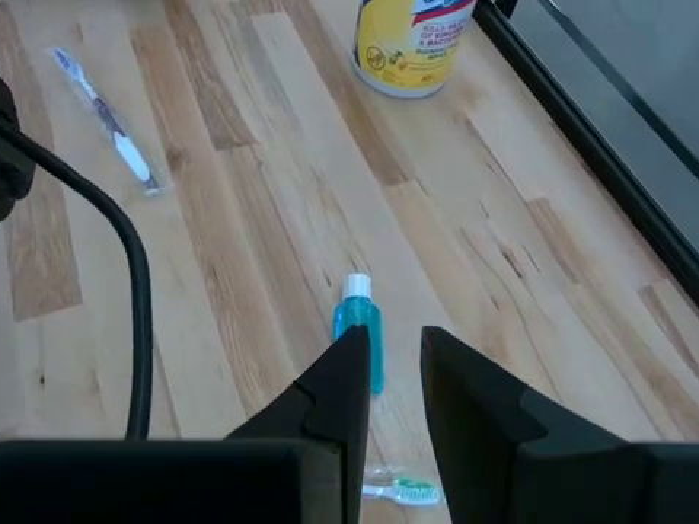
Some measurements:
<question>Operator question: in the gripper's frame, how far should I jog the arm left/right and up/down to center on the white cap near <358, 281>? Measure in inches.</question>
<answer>Left: 0.2 in; down: 3.4 in</answer>
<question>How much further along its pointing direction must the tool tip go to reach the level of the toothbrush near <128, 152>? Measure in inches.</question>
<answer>13.0 in</answer>
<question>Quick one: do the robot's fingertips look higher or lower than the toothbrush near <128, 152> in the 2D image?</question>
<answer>Lower</answer>
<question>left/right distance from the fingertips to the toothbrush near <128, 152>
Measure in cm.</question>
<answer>Left: 20.8 cm</answer>
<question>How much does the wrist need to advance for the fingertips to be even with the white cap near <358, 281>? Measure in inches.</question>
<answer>9.6 in</answer>
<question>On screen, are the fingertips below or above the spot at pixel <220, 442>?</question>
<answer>Above</answer>
